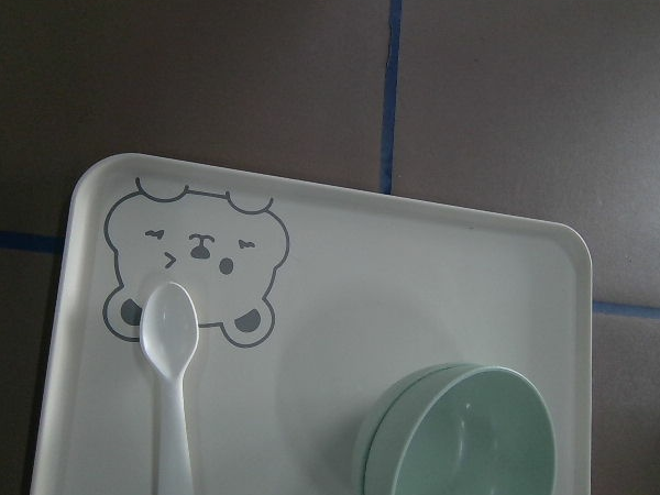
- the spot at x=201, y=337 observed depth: 12.4in
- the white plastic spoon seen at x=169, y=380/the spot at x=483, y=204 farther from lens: the spot at x=483, y=204
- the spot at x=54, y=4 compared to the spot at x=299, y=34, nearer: the spot at x=54, y=4
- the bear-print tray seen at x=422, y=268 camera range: 14.6in
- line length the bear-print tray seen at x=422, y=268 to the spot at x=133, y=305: 7.7in
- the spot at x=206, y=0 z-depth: 13.4in
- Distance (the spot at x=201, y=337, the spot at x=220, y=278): 1.5in
